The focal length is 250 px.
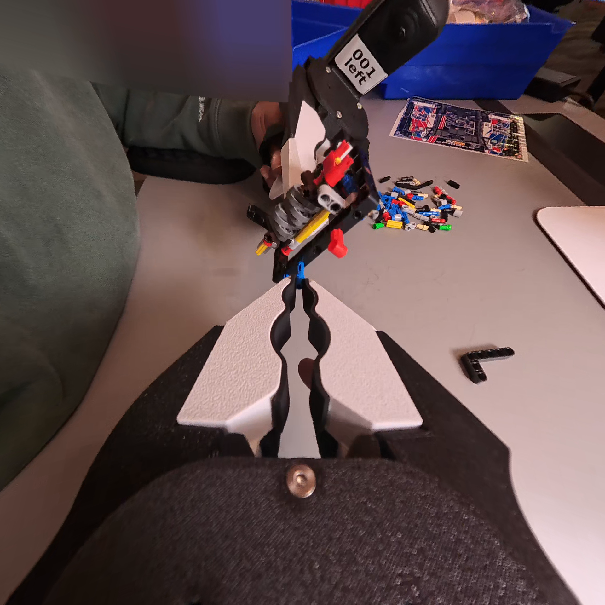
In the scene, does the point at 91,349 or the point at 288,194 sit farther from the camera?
the point at 91,349

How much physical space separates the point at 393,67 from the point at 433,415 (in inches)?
10.27

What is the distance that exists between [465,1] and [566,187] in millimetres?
451

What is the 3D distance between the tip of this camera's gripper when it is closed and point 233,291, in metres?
0.11

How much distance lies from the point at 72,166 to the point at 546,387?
0.40 m

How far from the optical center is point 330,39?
365 mm

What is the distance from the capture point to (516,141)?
1.318 feet

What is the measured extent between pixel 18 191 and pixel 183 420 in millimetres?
208

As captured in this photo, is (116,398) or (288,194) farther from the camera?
(116,398)

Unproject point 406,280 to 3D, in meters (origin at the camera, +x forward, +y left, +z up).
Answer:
(0.248, -0.102, 0.022)

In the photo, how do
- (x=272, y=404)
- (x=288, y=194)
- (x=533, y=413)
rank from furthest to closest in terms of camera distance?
(x=533, y=413)
(x=288, y=194)
(x=272, y=404)

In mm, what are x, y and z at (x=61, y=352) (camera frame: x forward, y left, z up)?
(180, 171, -35)

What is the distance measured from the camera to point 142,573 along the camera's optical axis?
3.9 centimetres

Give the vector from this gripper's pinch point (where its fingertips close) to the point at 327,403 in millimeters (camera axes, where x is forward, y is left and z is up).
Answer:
(-83, -7, -42)

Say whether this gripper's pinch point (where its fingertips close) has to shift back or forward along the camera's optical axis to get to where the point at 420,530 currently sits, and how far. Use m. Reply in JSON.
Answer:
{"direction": "back", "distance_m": 0.109}

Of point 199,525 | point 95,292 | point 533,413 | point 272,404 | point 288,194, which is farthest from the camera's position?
point 95,292

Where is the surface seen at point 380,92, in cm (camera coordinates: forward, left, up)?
(51.0, -15.6, 42.3)

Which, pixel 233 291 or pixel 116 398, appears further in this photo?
pixel 233 291

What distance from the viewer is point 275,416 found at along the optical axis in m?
0.07

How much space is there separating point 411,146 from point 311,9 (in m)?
0.38

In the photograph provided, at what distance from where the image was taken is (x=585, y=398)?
188 mm

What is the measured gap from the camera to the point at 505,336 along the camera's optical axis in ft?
0.71

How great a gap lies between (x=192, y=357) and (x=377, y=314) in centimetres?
17.8

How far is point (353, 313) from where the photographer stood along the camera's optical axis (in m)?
0.10

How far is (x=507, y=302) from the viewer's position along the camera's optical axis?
0.771 feet

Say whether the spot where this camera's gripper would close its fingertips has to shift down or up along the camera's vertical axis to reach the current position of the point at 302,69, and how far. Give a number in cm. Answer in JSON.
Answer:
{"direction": "up", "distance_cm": 16.9}

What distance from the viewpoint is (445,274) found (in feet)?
0.83
